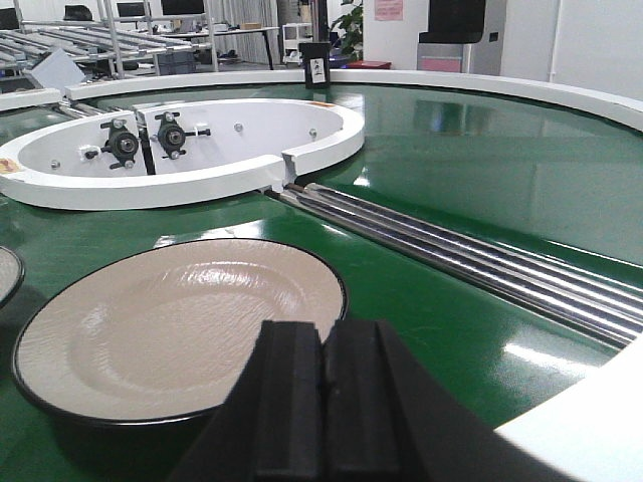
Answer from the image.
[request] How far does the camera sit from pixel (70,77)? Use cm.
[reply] 178.6 cm.
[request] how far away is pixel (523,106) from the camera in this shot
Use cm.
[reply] 110.9 cm.
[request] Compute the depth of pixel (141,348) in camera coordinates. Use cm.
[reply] 34.8 cm.
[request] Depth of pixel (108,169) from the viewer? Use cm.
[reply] 103.9 cm.
